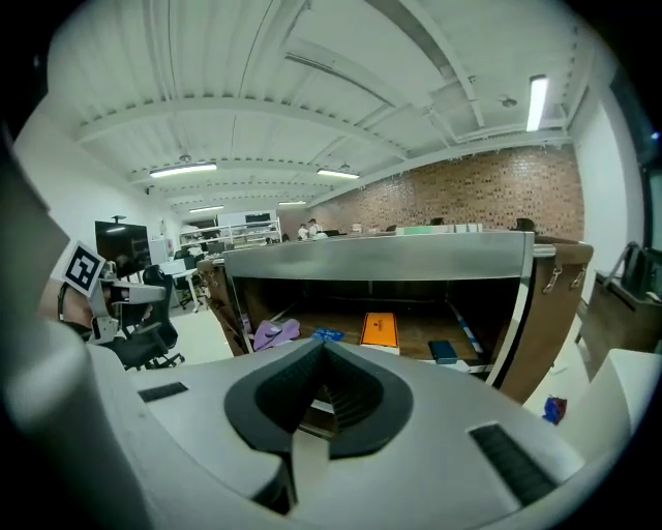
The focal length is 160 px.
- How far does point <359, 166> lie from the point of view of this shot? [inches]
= 146.4
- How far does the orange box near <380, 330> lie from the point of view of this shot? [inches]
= 14.2
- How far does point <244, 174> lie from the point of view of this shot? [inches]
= 127.4
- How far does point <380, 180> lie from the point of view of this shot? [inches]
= 144.2
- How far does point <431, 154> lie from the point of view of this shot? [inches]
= 102.3
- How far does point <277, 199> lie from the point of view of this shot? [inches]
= 177.9
